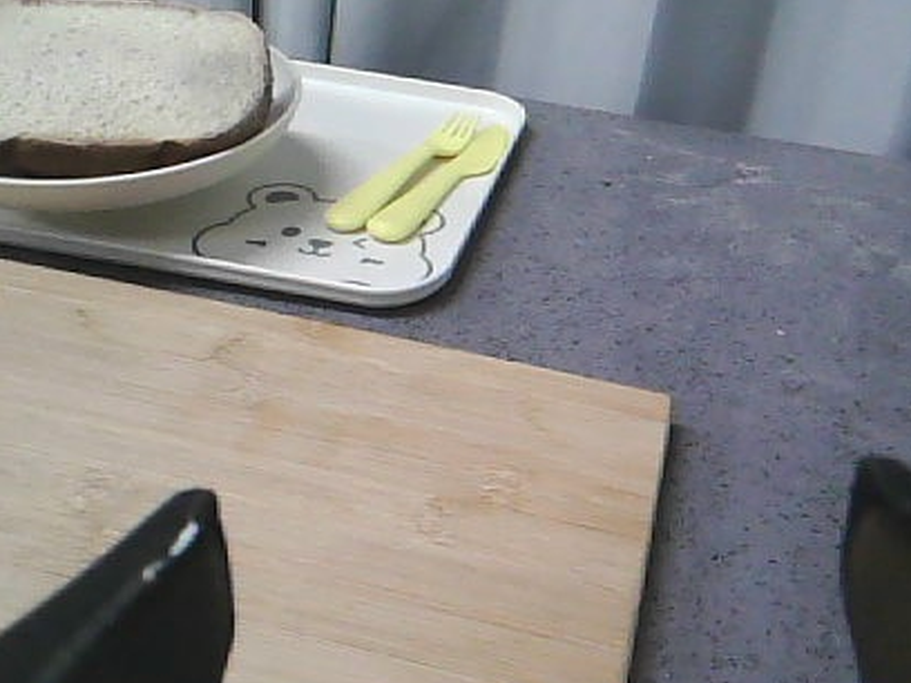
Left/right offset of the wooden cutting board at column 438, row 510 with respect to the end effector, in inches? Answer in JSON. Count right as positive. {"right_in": -1.3}
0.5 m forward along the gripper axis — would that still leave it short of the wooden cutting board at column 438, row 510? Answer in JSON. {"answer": false}
